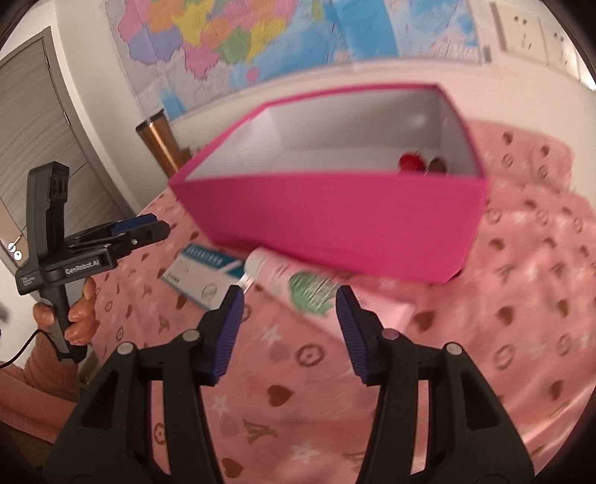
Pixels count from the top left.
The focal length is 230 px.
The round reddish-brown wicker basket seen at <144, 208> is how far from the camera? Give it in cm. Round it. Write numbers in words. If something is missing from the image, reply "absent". absent
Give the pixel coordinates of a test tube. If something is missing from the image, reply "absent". absent
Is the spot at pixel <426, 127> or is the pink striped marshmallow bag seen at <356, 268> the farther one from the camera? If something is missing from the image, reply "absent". absent
Quick one: depth of the spot at pixel <421, 249>? Give it in cm. Round it. Write numbers in words. fourteen centimetres
Work out how far the pink box seen at <335, 220> is from the camera's viewpoint. Give it in cm. Round it. Write numbers in words. If something is missing from the image, reply "absent". sixteen centimetres
Depth to the spot at pixel <310, 407>, please. Give it in cm. Round it. Write numbers in words. thirteen centimetres
